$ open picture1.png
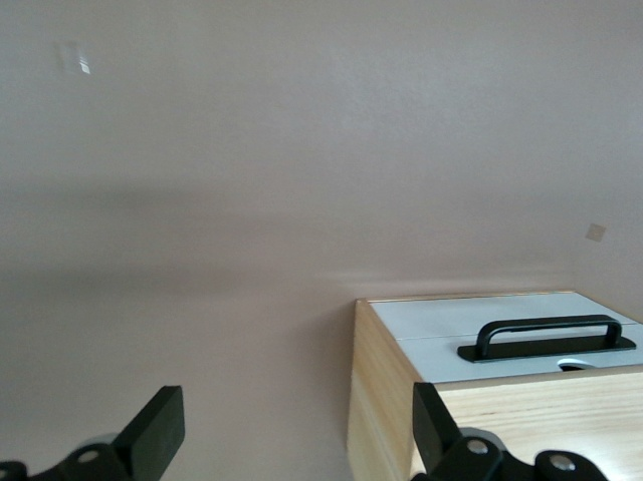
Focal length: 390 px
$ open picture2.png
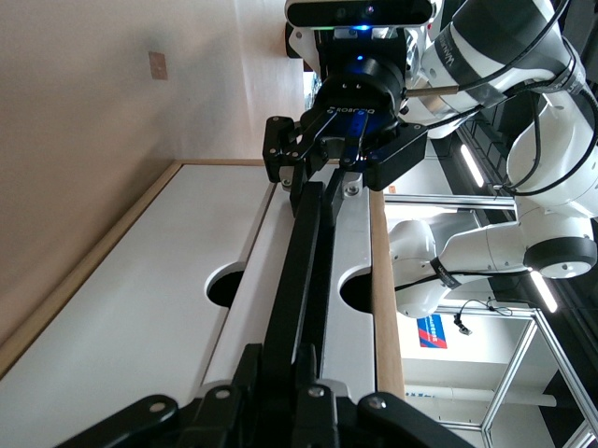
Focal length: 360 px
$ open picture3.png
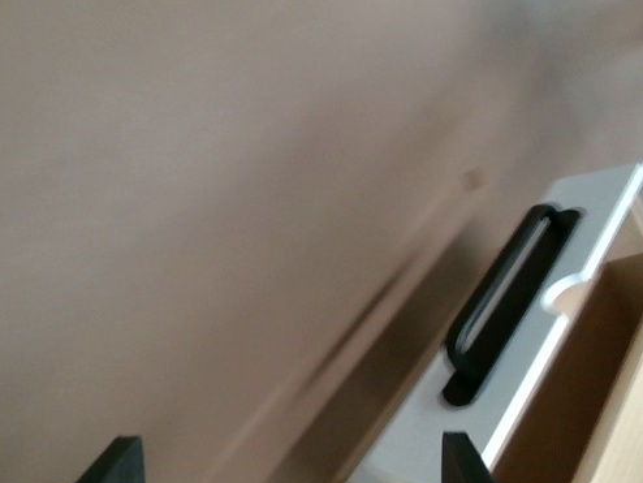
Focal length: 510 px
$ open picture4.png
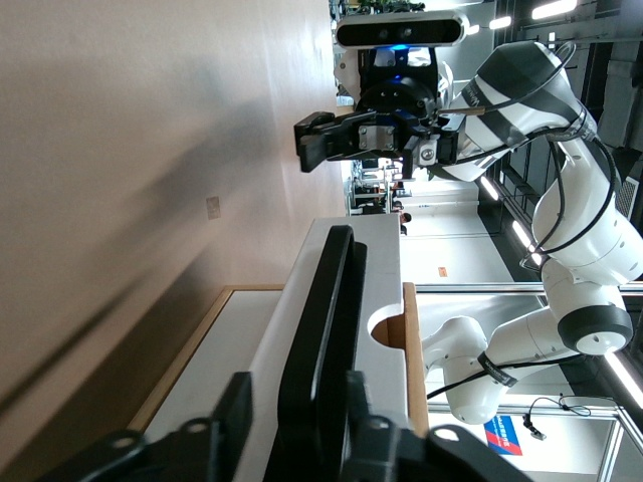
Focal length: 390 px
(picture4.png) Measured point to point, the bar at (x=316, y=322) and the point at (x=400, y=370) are 50 mm apart.
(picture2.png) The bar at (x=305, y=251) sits 196 mm from the camera.
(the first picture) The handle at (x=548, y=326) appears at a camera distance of 385 mm.
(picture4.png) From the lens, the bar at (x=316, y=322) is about 186 mm away.
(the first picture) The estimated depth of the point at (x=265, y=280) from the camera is 487 mm.
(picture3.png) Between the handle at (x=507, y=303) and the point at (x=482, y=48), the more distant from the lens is the point at (x=482, y=48).
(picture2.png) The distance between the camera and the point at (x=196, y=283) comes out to 229 mm.
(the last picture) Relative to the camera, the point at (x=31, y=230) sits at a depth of 205 mm.
